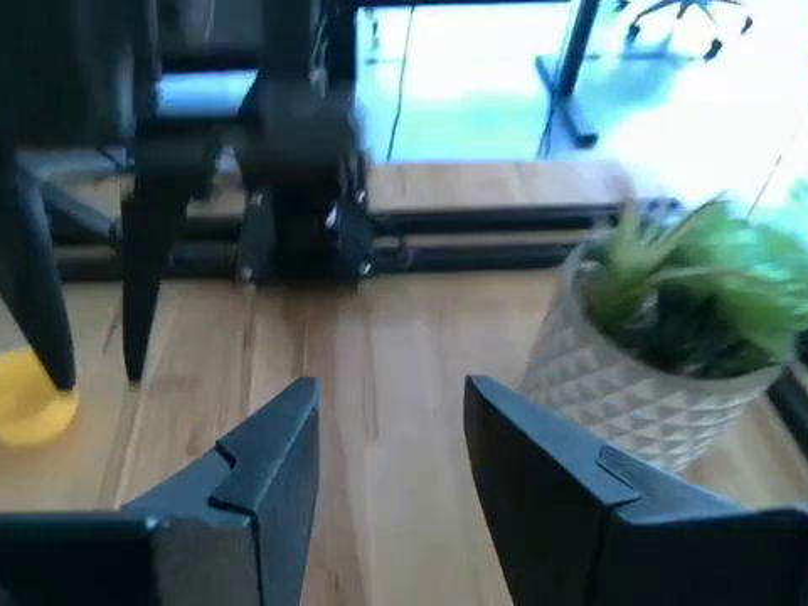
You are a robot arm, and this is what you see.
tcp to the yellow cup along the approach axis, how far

roughly 0.254 m

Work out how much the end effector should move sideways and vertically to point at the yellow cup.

0.262 m to the left and 0.159 m down

